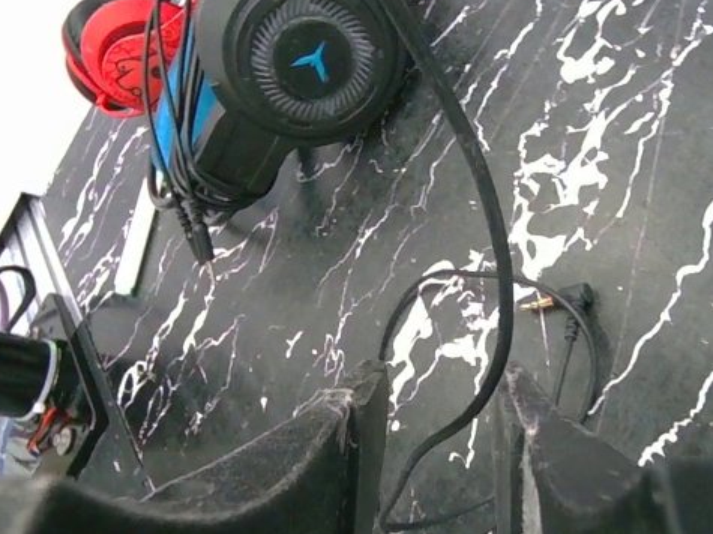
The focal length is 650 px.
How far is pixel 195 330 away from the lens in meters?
0.430

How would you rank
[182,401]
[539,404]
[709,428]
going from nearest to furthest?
[539,404] → [709,428] → [182,401]

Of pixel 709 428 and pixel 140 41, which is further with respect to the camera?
pixel 140 41

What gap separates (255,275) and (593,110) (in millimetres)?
221

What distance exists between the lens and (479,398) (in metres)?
0.247

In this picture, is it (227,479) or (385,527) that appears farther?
(385,527)

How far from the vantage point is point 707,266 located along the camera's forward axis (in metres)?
0.199

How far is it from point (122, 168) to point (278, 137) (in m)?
0.316

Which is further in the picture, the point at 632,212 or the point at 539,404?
the point at 632,212

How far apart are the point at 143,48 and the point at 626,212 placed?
1.219 feet

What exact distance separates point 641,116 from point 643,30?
0.132 ft

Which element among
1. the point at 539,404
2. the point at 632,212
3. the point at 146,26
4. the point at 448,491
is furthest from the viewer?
the point at 146,26

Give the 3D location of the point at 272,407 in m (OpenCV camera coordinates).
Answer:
(-0.042, 0.073, 0.345)

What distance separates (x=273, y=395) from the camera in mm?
349

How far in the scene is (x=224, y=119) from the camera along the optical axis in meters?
0.337

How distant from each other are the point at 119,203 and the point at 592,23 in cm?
44.6

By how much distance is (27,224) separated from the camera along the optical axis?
766mm

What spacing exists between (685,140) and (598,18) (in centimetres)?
7.9

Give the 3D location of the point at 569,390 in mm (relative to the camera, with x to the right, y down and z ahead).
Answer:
(76, 44, 222)

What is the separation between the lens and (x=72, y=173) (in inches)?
28.15

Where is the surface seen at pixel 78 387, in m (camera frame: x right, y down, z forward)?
(-0.203, 0.091, 0.521)

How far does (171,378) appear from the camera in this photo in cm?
43.1

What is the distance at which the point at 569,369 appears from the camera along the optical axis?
0.225 m
